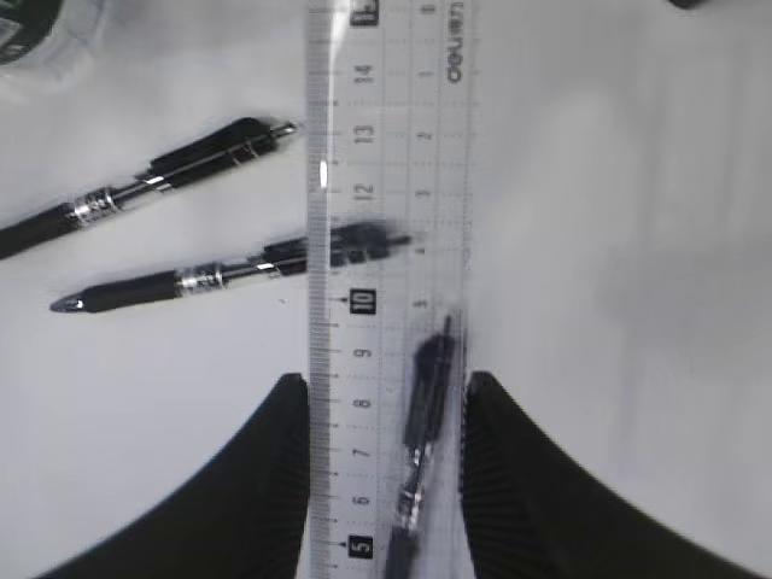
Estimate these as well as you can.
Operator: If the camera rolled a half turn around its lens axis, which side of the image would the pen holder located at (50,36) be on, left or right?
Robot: Right
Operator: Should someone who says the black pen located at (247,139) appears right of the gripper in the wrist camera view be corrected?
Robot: Yes
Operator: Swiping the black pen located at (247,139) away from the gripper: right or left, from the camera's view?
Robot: Left
